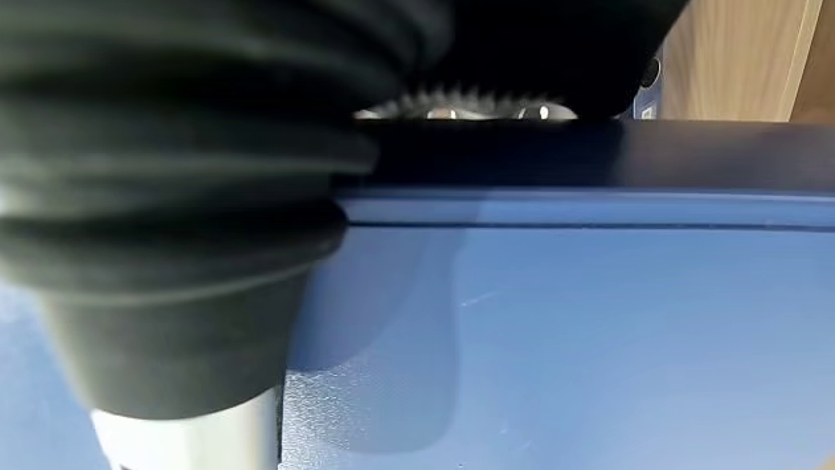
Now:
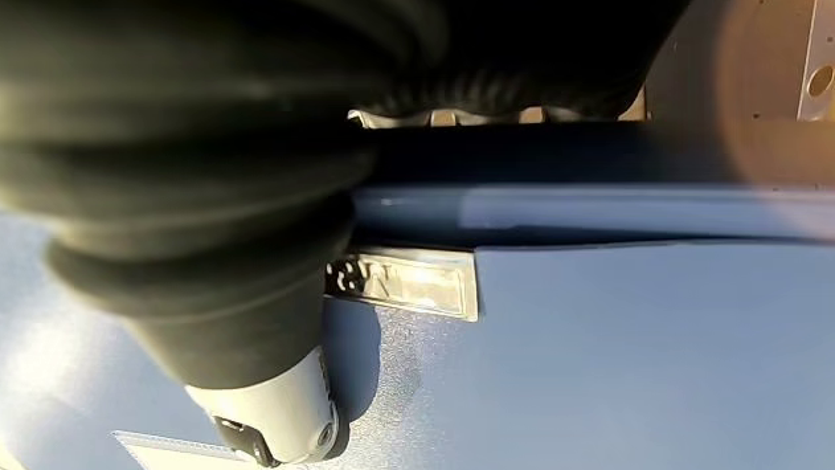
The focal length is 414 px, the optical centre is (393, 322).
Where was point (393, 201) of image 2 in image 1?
moved
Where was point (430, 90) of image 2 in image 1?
on the gripper
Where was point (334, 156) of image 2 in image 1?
on the gripper
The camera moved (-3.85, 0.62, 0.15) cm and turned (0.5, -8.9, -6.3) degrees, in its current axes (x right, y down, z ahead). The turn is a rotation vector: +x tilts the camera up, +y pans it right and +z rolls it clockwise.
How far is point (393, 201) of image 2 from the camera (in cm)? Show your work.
Same point in image 1: it moved, so can't triangulate
Depth by eye: about 8.2 cm
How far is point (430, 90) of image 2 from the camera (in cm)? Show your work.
Same point in image 1: it moves with the camera, so can't triangulate
Depth by eye: about 7.9 cm
